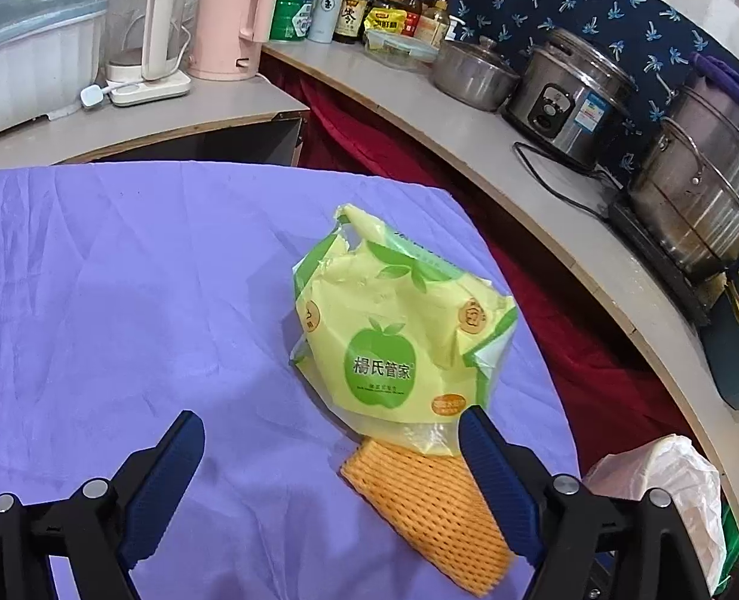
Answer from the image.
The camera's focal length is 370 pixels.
Pick the nearer of the spot at pixel 133,399 and the spot at pixel 138,248. Answer in JSON.
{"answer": "spot at pixel 133,399"}
Pick the nearer of the spot at pixel 508,501 and the yellow wrapper located at 399,340. Answer in JSON.
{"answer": "spot at pixel 508,501"}
Pick the nearer of the spot at pixel 563,489 and the spot at pixel 42,112. Answer in JSON.
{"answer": "spot at pixel 563,489"}
Pick the nearer of the spot at pixel 445,11 and the spot at pixel 62,544. Answer in JSON.
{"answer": "spot at pixel 62,544"}
Estimate how far the yellow wrapper located at 399,340 lies from the spot at pixel 62,544 in the physical scene. Report lengths in centimetres. Round it. Answer in JSON.
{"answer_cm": 17}
